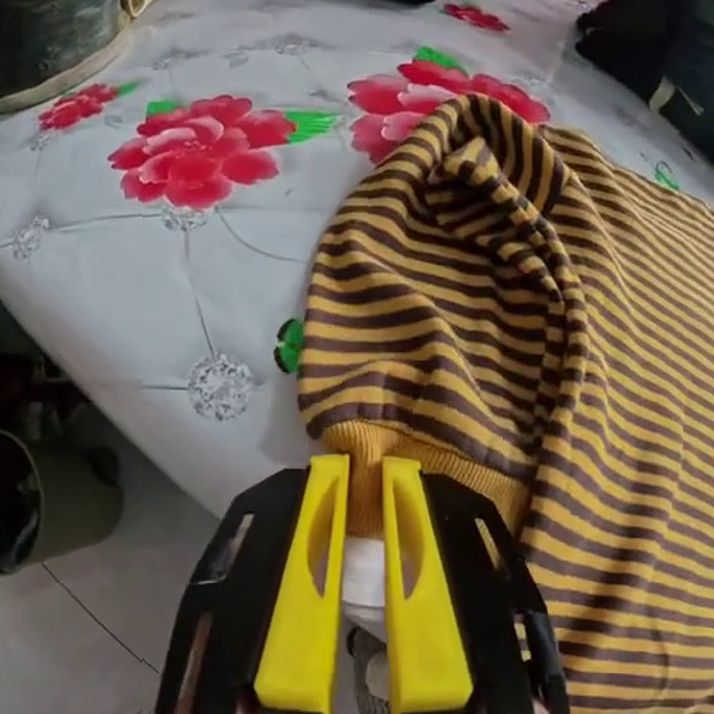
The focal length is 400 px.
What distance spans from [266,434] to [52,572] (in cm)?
134.8

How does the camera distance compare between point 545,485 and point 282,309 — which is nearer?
point 545,485

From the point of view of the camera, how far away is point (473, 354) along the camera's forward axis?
259 mm

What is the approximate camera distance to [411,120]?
349 millimetres

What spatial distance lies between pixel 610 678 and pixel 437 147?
1.350 feet

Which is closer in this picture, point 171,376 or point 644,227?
point 171,376

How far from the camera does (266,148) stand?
1.046 ft

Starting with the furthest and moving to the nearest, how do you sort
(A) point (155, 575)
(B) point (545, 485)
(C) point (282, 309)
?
1. (A) point (155, 575)
2. (C) point (282, 309)
3. (B) point (545, 485)

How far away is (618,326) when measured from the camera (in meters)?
0.269

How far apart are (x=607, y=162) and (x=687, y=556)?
1.309 feet

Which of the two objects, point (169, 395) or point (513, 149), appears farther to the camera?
point (513, 149)

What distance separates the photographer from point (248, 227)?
0.921ft

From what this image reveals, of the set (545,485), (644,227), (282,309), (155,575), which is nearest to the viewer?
(545,485)

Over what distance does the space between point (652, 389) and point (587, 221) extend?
0.145 m

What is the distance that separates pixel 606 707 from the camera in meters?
0.156

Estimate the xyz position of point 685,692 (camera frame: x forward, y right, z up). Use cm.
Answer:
(15.4, 25.1, -23.0)

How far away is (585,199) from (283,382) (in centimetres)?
28.7

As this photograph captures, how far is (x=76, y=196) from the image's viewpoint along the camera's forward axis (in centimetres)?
28.1

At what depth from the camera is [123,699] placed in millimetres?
813

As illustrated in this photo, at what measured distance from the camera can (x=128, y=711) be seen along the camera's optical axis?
2.619ft

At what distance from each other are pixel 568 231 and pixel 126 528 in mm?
1332

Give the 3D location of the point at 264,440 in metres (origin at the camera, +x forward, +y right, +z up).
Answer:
(0.224, -0.055, -0.047)

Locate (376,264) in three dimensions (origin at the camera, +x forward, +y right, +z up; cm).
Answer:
(26.3, 1.3, 6.2)
